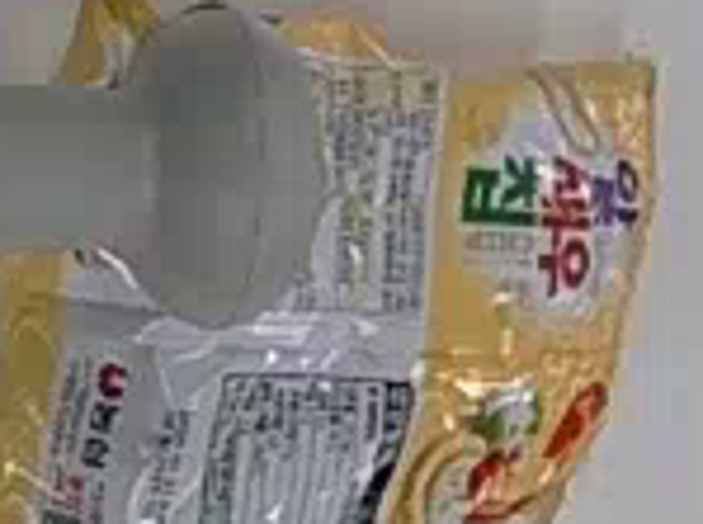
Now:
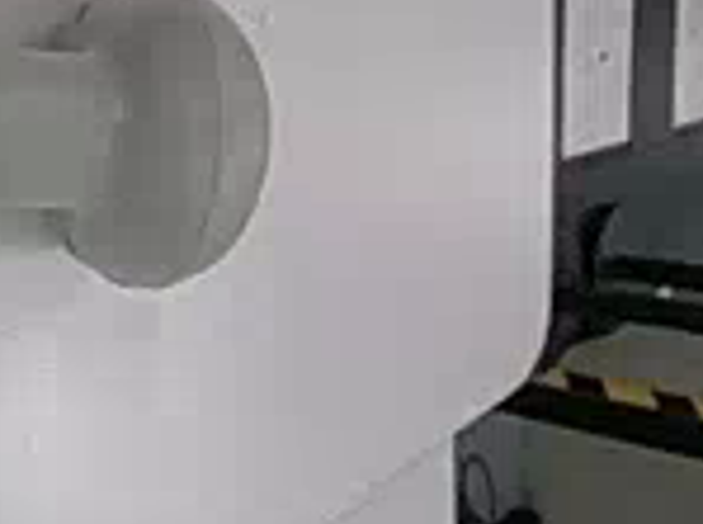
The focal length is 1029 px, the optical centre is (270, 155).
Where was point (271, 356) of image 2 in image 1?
out of view
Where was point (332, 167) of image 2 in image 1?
out of view
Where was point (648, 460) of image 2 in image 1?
out of view
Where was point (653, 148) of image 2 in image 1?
out of view
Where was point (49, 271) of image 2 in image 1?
out of view
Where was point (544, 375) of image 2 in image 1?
out of view
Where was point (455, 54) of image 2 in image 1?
out of view
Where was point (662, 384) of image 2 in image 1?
out of view
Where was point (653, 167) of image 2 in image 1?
out of view
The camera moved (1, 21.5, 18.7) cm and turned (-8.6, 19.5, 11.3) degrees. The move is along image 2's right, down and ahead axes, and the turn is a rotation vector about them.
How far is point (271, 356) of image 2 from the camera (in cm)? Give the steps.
Same point in image 1: out of view, so can't triangulate
Estimated depth: about 34.4 cm
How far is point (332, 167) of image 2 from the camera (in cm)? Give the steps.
Same point in image 1: out of view, so can't triangulate
Estimated depth: about 36.0 cm
